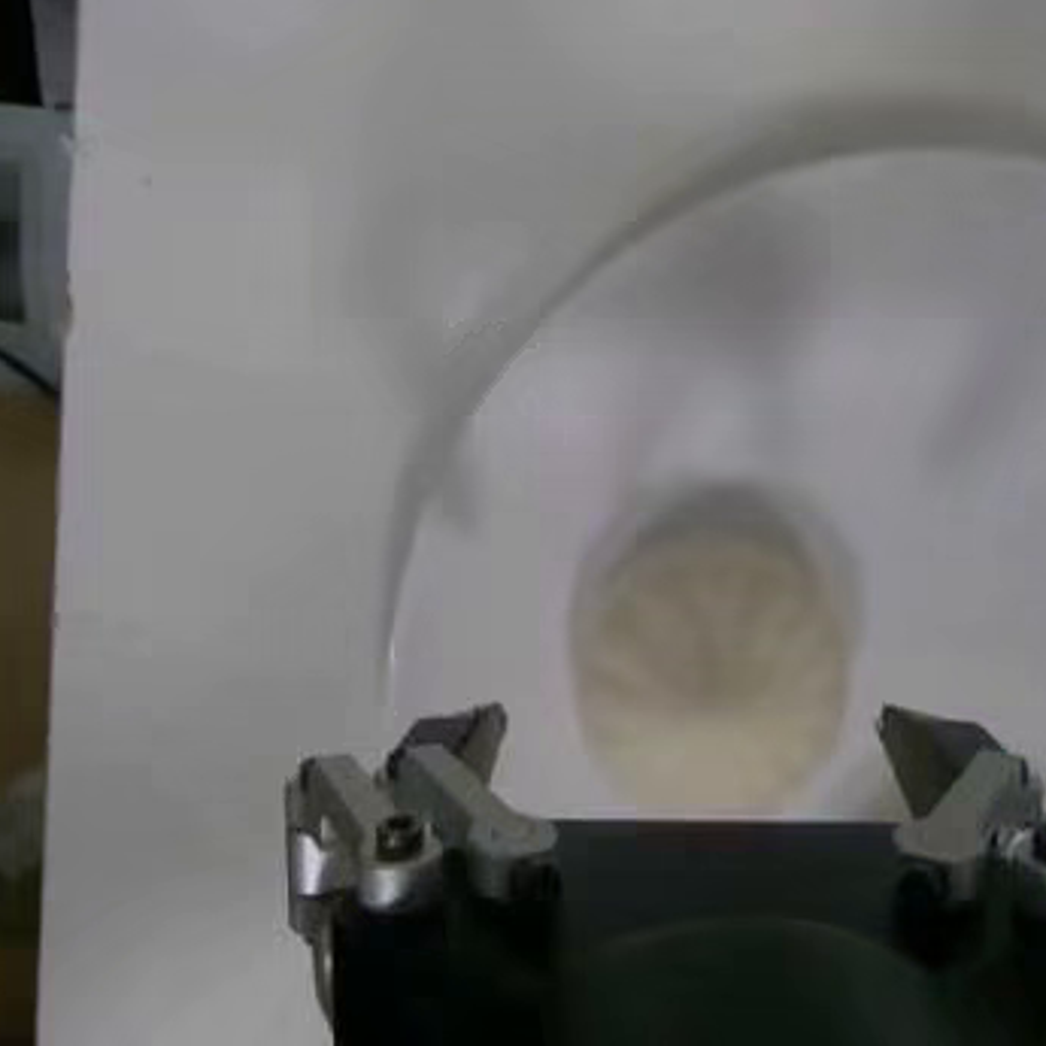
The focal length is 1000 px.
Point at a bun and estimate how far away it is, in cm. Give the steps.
Pixel: (714, 644)
Edges: (574, 671), (844, 671)
Size in the image = 844 - 574 = 270 px
True size ~ 8.2 cm
Distance = focal length * true size / size in the image = 1000 * 8.2 / 270 = 30.4 cm
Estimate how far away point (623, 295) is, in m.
0.279
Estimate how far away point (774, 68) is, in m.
0.296
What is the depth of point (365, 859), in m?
0.143
